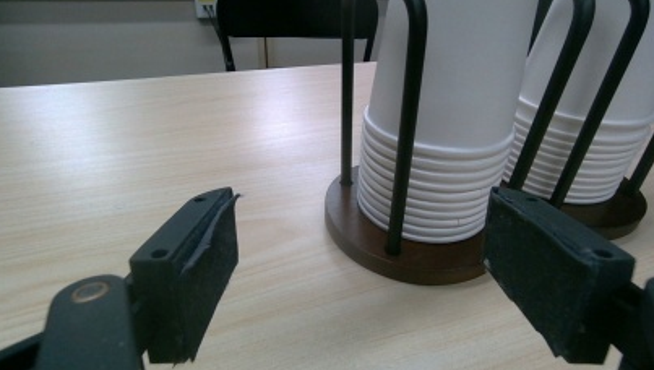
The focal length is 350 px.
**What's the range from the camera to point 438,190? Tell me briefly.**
Somewhere near 163mm.

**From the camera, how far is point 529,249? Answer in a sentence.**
The camera is 78mm from point 529,249.

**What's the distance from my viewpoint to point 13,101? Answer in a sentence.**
It's about 367mm away.

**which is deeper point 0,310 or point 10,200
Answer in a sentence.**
Point 10,200 lies farther out.

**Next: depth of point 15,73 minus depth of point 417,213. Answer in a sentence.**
The gap is 1066mm.

